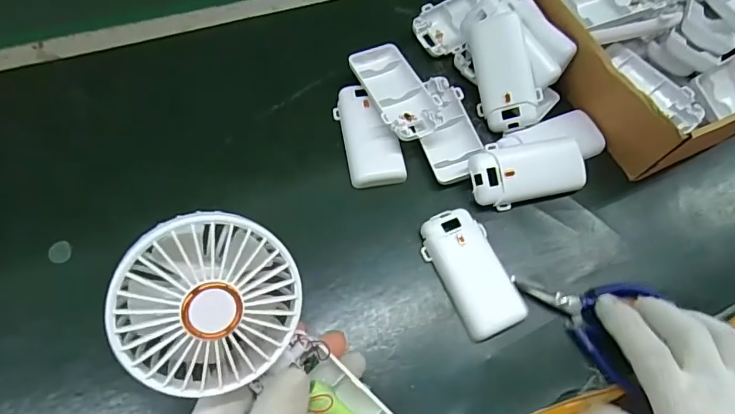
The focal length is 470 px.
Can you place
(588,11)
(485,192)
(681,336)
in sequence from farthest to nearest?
(588,11) > (485,192) > (681,336)

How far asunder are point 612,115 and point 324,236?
25.2cm

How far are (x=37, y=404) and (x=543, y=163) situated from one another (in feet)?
1.262

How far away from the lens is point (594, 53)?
369 mm

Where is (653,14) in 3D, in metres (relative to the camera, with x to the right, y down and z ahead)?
(0.238, -0.160, 0.390)

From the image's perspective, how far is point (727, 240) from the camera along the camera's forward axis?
0.384m

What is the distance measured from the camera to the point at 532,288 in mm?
342

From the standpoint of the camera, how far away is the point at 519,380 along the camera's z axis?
321 millimetres

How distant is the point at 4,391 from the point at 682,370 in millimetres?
423

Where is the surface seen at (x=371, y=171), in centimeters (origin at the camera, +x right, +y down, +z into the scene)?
(0.3, -2.8, 37.1)

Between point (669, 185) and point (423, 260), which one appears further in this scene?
point (669, 185)

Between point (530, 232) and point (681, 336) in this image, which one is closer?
point (681, 336)

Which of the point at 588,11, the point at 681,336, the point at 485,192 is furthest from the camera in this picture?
the point at 588,11

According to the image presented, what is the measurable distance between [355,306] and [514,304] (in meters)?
0.113

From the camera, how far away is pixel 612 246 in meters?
0.366

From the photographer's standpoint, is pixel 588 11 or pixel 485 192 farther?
pixel 588 11

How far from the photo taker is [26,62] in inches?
16.02

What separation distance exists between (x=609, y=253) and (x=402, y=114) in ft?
0.641

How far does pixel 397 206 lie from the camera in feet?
1.205

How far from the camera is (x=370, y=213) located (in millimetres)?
364

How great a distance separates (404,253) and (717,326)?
0.207 m

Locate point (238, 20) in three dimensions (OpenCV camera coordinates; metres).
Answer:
(-0.119, -0.172, 0.432)

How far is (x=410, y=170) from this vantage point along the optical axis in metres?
0.378
